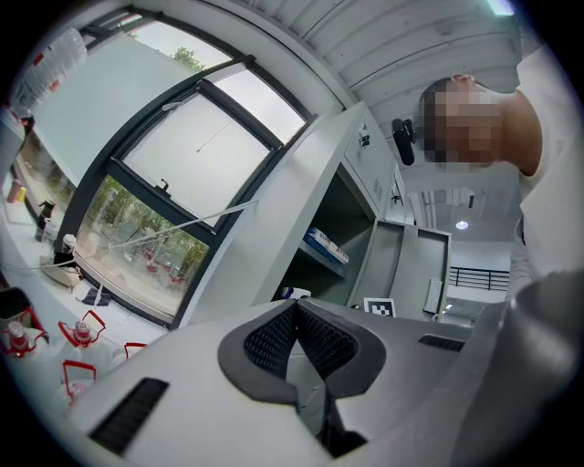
estimated depth of point (238, 108) (millimetres) = 758
estimated depth of point (235, 191) (millimetres) = 848
estimated depth of point (337, 113) (millimetres) = 1043
estimated depth of point (205, 242) (millimetres) = 711
estimated depth of point (404, 171) (millimetres) = 1500
